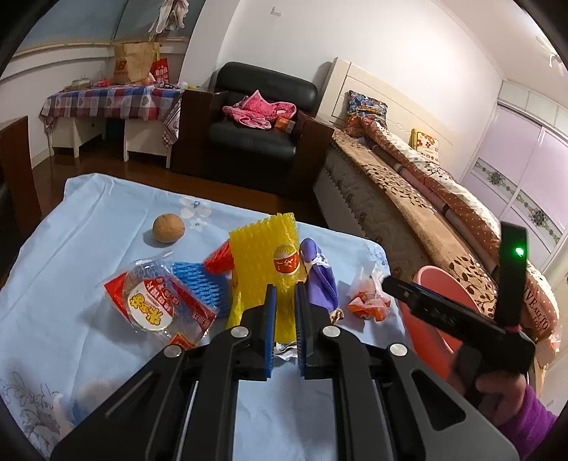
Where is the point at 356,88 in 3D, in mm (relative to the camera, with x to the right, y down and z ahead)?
(604, -1228, 1467)

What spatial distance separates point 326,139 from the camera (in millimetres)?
1197

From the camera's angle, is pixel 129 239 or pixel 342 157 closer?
pixel 129 239

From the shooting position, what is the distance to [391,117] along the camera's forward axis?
5.433 ft

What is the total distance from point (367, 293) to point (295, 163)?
3.755 ft

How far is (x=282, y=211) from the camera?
4.233 feet

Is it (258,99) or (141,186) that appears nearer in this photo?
(141,186)

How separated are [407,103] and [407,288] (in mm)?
2158

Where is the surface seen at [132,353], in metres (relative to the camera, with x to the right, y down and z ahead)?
(-0.128, 0.100, 0.130)

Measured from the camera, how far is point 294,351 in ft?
0.557

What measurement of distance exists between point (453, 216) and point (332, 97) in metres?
1.391

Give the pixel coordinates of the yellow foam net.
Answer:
(263, 255)

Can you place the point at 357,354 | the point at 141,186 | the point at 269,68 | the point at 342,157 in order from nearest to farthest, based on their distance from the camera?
1. the point at 357,354
2. the point at 141,186
3. the point at 342,157
4. the point at 269,68

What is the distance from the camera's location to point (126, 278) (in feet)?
0.404

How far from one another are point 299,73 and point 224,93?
0.735m

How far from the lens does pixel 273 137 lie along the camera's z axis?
3.980ft

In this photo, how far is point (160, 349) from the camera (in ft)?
0.477

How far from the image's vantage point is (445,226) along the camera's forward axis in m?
0.612
